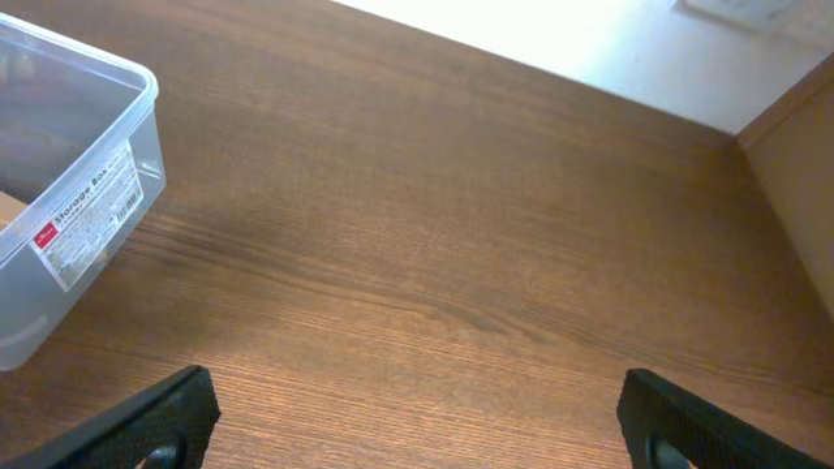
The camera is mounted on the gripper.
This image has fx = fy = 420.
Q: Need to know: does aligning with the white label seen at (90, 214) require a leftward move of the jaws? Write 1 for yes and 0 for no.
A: 1
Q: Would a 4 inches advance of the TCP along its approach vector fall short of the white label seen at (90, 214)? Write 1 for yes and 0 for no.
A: 1
